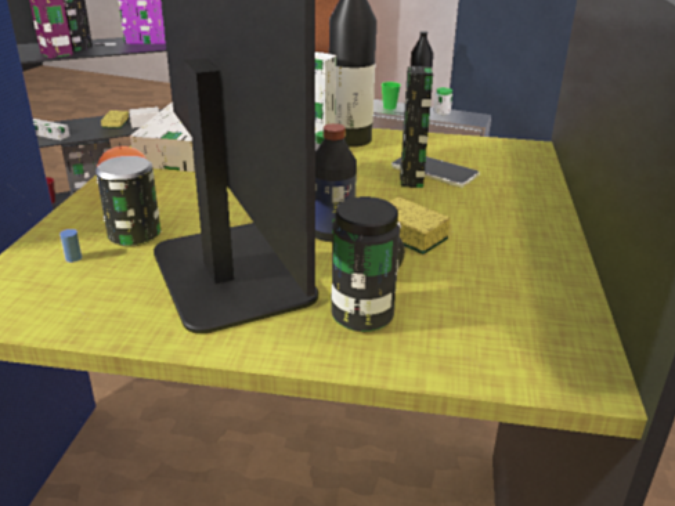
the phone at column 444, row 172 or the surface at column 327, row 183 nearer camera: the surface at column 327, row 183
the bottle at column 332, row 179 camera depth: 88cm
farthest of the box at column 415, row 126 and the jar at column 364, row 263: the box
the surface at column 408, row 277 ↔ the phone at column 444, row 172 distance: 34cm
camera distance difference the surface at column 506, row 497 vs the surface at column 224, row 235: 68cm
